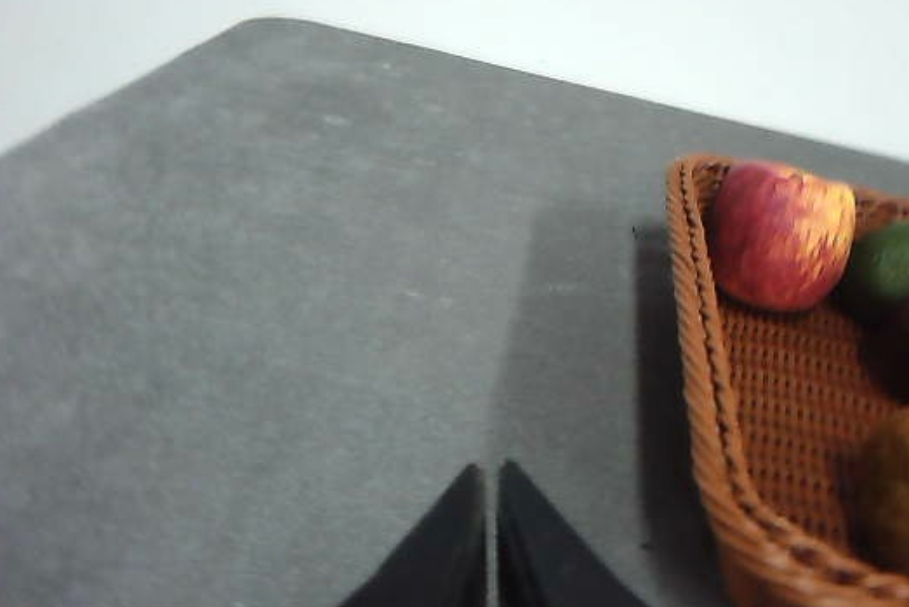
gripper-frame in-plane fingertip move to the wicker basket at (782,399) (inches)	right 4.9 / down 3.6
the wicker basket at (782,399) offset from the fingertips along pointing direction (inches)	7.9
